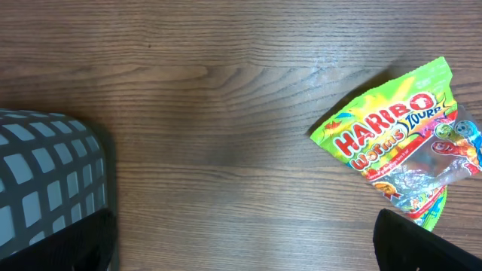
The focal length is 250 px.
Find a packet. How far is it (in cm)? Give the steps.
Position in the image: (402, 135)
Edge pixels: (370, 184), (449, 87)
Span in pixels = √((449 − 370)² + (184 − 87)²) = 125 px
True span ≈ 12.4 cm
Distance = focal length × true span ÷ span in pixels = 250 × 12.4 ÷ 125 = 24.8 cm
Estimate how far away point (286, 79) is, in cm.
28.5
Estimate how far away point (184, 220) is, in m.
0.335
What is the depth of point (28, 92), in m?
0.315
